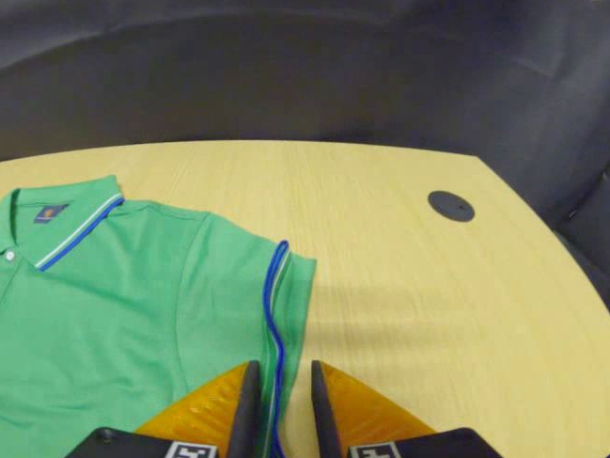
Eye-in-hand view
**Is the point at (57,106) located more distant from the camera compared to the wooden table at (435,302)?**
Yes

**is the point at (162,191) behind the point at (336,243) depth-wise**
Yes

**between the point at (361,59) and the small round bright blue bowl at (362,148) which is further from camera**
Not in the image

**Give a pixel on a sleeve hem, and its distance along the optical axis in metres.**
(286,328), 0.169 meters

